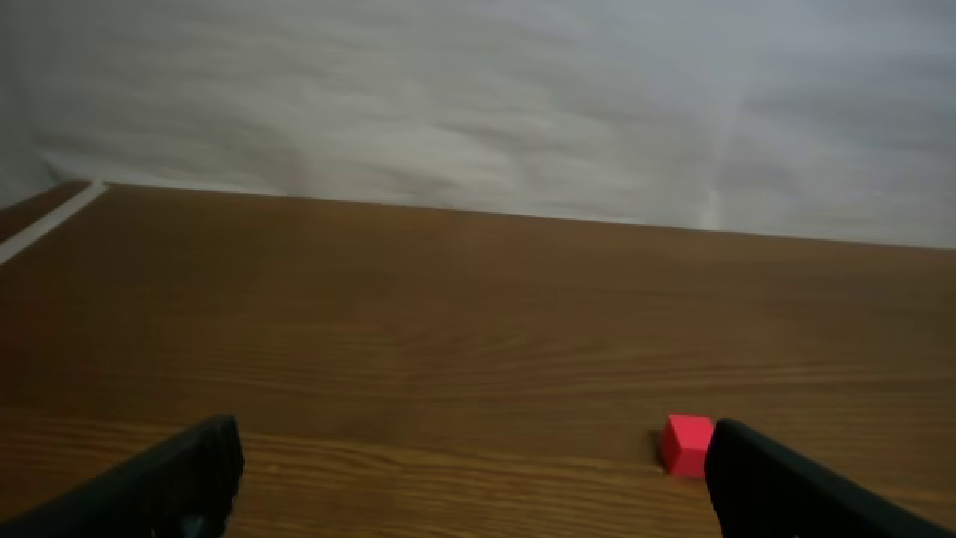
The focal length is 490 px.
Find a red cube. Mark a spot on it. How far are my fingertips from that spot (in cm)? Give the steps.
Where the fingertips would meet: pixel (468, 449), depth ~ 9.6 cm
Red cube: pixel (689, 431), depth ~ 30.5 cm
Forward = object depth - fingertip depth = 30.5 - 9.6 = 20.9 cm
Right of the fingertips ~ 14.0 cm
Down from the fingertips ~ 6.6 cm
Total distance = sqrt(forward**2 + right**2 + down**2) = sqrt(20.9**2 + 14.0**2 + 6.6**2) = 26.0 cm
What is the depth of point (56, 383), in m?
0.346
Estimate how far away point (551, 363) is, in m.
0.390
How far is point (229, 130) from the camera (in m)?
0.629
